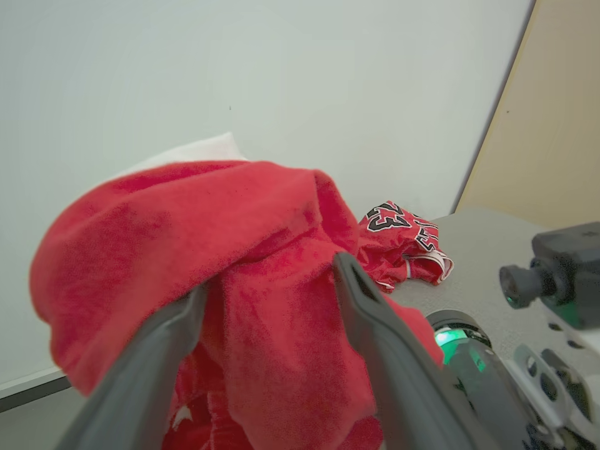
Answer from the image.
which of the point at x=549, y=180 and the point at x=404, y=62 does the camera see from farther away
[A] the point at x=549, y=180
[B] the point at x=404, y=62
A
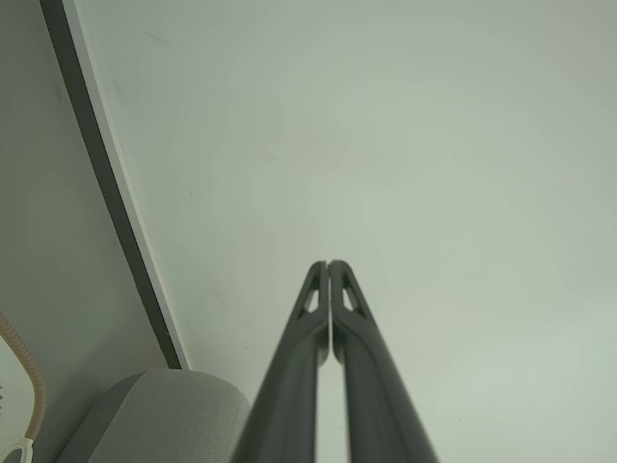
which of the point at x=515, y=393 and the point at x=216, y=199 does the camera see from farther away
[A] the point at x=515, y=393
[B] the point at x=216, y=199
A
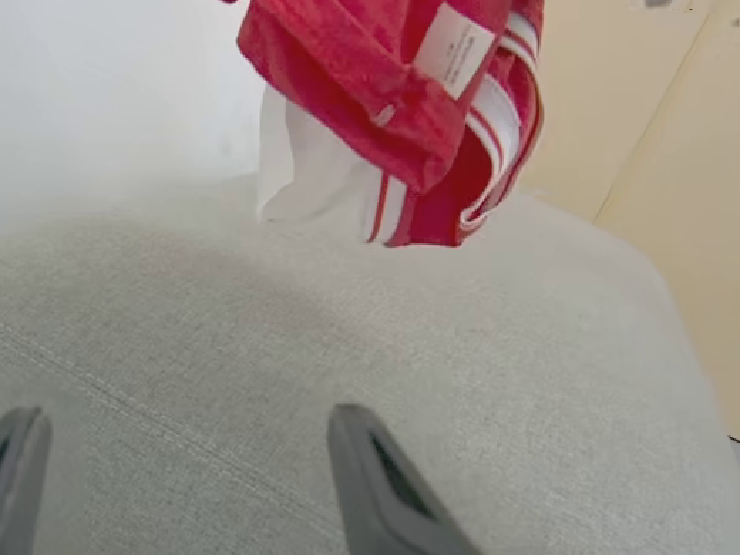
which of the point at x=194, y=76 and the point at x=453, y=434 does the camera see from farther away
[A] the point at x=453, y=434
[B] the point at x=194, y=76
B
